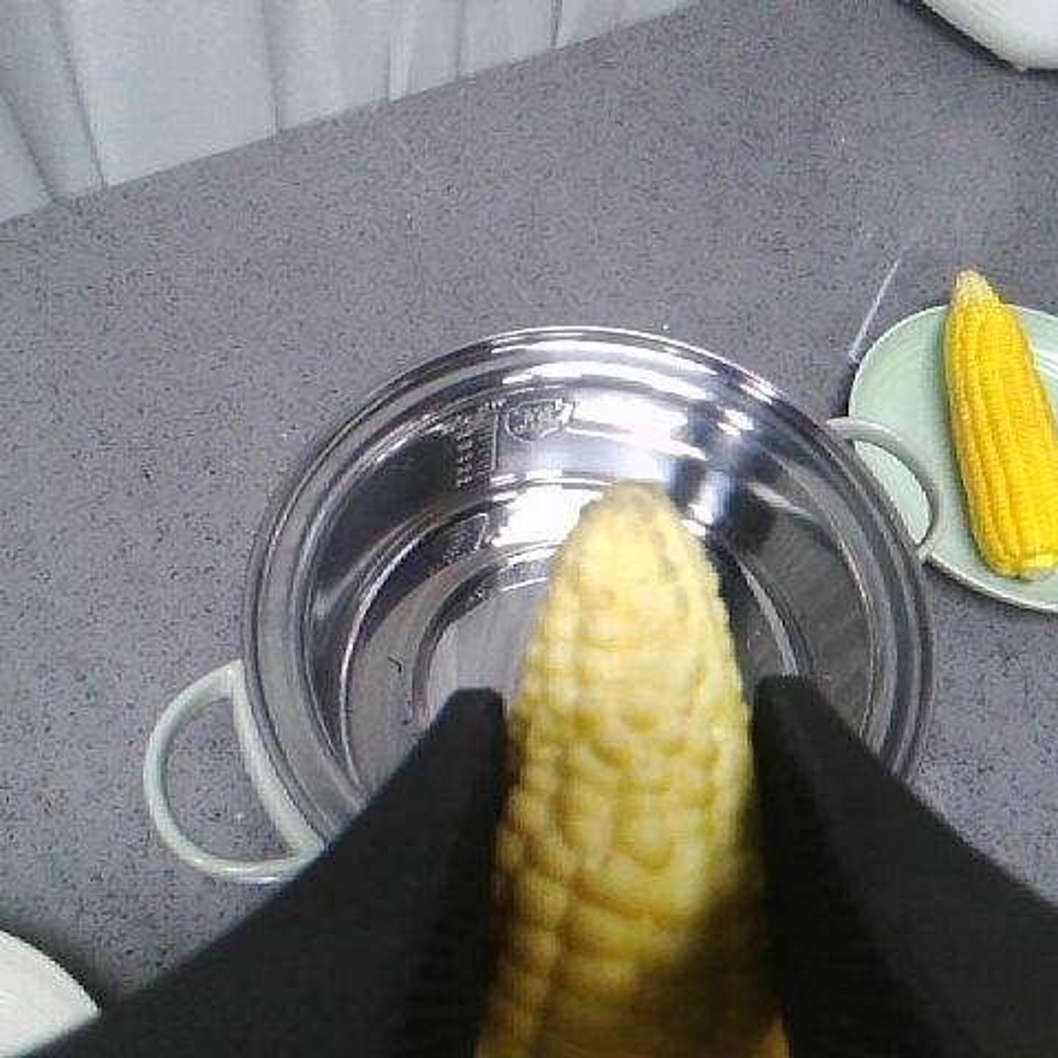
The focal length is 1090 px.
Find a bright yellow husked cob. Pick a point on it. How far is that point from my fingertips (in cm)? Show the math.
Where the fingertips would meet: at (627, 753), depth ~ 12.0 cm
Bright yellow husked cob: at (660, 732), depth ~ 10.1 cm
Forward = object depth - fingertip depth = 10.1 - 12.0 = -1.9 cm
Right of the fingertips ~ 0.3 cm
Down from the fingertips ~ -0.7 cm
Distance = sqrt(forward**2 + right**2 + down**2) = sqrt((-1.9)**2 + 0.3**2 + (-0.7)**2) = 2.0 cm
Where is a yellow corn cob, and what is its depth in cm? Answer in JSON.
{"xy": [1028, 512], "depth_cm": 54.0}
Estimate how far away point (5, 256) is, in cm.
58.1
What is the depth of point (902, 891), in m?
0.075
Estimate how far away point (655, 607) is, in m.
0.109
